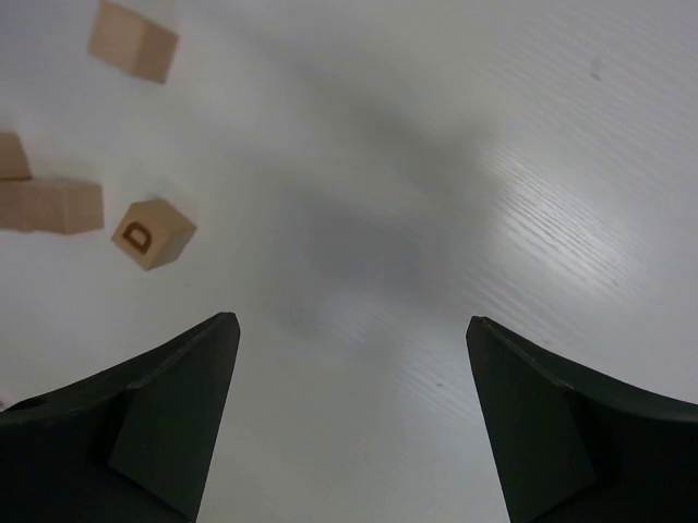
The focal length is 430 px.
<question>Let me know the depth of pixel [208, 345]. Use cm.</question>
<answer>about 12.3 cm</answer>
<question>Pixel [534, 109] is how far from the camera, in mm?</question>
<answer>about 218 mm</answer>
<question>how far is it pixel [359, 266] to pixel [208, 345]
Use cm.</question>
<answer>about 14.3 cm</answer>
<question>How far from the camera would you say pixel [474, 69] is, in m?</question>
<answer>about 0.220 m</answer>
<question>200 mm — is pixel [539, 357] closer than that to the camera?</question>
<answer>yes</answer>
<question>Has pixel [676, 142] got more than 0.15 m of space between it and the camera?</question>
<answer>yes</answer>
